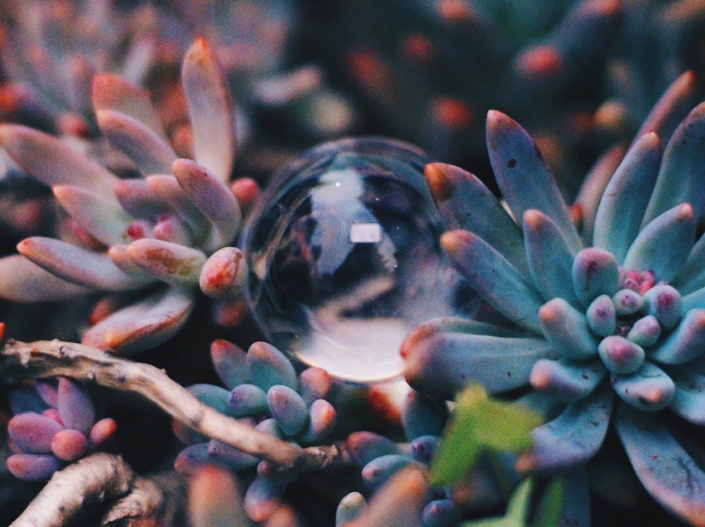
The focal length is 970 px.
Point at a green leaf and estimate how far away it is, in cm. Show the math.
Pixel: (480, 432)
Endpoints: (431, 466), (521, 407)
Size in the image = sqrt((521 - 431)^2 + (466 - 407)^2) = 108 px
Real size ≈ 1.6 cm
Distance from the camera = focal length * real size / size in the image = 970 * 1.6 / 108 = 14.4 cm
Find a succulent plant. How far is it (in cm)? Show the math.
Pixel: (53, 428)
Endpoints: (6, 463), (93, 398)
Size in the image = sqrt((93 - 6)^2 + (463 - 398)^2) = 109 px
Real size ≈ 2.1 cm
Distance from the camera = focal length * real size / size in the image = 970 * 2.1 / 109 = 18.7 cm
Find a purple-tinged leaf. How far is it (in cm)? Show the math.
Pixel: (469, 360)
Endpoints: (404, 360), (557, 357)
Size in the image = sqrt((557 - 404)^2 + (360 - 357)^2) = 153 px
Real size ≈ 2.7 cm
Distance from the camera = focal length * real size / size in the image = 970 * 2.7 / 153 = 17.1 cm
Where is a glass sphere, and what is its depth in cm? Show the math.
Pixel: (348, 257)
Endpoints: (342, 376), (357, 139)
Size in the image = sqrt((357 - 342)^2 + (376 - 139)^2) = 237 px
Real size ≈ 4.8 cm
Distance from the camera = focal length * real size / size in the image = 970 * 4.8 / 237 = 19.6 cm
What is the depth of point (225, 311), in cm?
20.2
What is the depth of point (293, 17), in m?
0.256
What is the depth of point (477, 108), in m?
0.227
